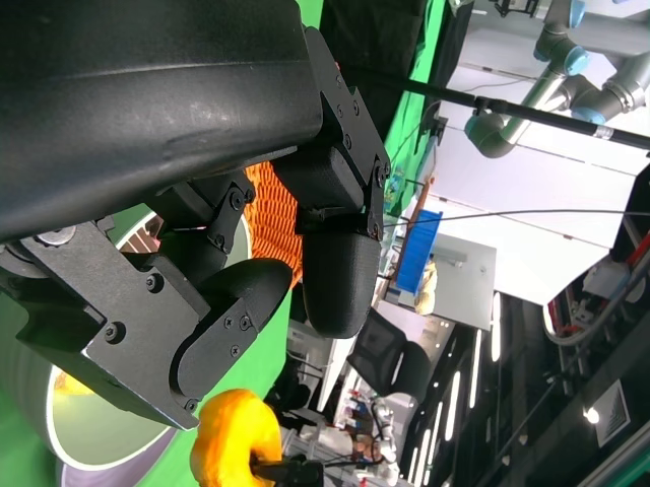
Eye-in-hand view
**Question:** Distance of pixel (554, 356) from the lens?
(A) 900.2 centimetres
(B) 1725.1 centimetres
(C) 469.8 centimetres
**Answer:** C

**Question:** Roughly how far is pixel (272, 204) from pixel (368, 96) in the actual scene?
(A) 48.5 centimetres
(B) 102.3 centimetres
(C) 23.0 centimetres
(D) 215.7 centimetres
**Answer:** A

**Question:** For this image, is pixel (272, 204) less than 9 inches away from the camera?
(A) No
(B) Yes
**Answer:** A

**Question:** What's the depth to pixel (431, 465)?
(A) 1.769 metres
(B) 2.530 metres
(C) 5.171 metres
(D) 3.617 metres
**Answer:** C

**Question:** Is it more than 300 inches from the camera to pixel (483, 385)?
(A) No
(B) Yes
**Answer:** A

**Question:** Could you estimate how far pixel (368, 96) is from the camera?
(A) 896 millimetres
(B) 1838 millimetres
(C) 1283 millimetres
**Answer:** A

